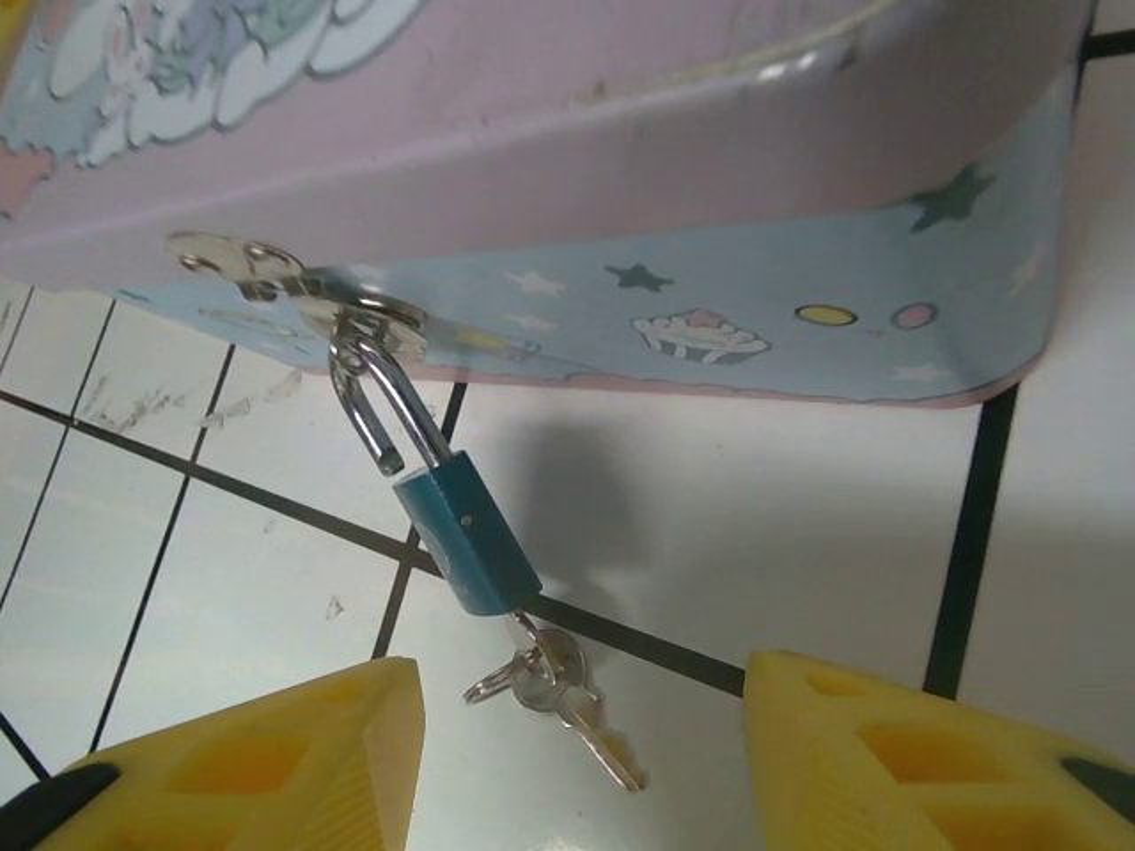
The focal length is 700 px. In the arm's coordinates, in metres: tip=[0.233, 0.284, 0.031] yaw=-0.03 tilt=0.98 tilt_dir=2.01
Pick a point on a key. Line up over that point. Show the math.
Key: at (568, 694)
Spot straight below the gripper: (658, 692)
Error right in the picture: about -0.016 m
Error up in the picture: about 0.001 m
Picture right, in the arm's axes = (cos(yaw), sin(yaw)) = (cos(-0.03), sin(-0.03)) = (1.000, -0.030)
Picture up, in the arm's axes = (-sin(yaw), cos(yaw)) = (0.030, 1.000)
Move = error right * picture right + error up * picture up = -0.016 * (1.000, -0.030) + 0.001 * (0.030, 1.000) = (-0.016, 0.001) m
Goal = tip + move = (0.233, 0.284) + (-0.016, 0.001) = (0.217, 0.285) m
Length of the move = sqrt((-0.016)^2 + 0.001^2) = 0.016 m
Lined up before the move (within 0.02 m)? 0.016 < 0.02, so yes
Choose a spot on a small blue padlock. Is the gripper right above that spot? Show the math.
Small blue padlock: at (465, 530)
Spot straight below the gripper: (658, 692)
Error right in the picture: about -0.015 m
Error up in the picture: about 0.023 m
Picture right, in the arm's axes = (cos(yaw), sin(yaw)) = (cos(-0.03), sin(-0.03)) = (1.000, -0.030)
Picture up, in the arm's axes = (-sin(yaw), cos(yaw)) = (0.030, 1.000)
Move = error right * picture right + error up * picture up = -0.015 * (1.000, -0.030) + 0.023 * (0.030, 1.000) = (-0.014, 0.023) m
Goal = tip + move = (0.233, 0.284) + (-0.014, 0.023) = (0.219, 0.307) m
Length of the move = sqrt((-0.014)^2 + 0.023^2) = 0.027 m
Lined up (within 0.02 m)? 0.027 >= 0.02, so no
